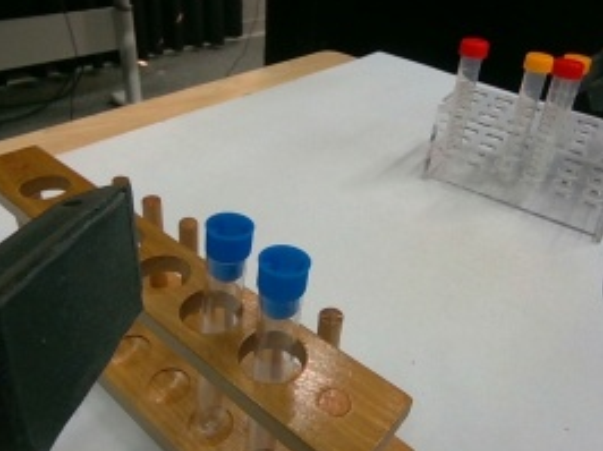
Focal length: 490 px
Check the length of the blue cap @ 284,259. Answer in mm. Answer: 22
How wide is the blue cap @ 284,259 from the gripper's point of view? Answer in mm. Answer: 14
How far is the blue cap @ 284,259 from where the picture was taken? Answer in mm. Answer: 156
